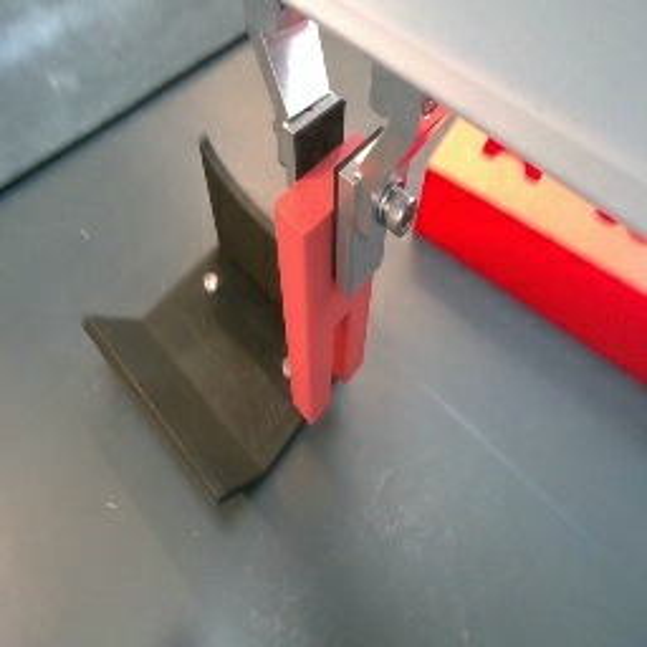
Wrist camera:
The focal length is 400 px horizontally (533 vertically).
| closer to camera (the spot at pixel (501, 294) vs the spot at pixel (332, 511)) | The spot at pixel (332, 511). |
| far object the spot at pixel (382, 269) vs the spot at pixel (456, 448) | The spot at pixel (382, 269). |
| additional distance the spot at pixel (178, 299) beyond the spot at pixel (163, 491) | 49 millimetres. |
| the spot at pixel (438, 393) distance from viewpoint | 252 millimetres. |
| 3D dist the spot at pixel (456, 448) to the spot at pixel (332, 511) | 80 millimetres. |
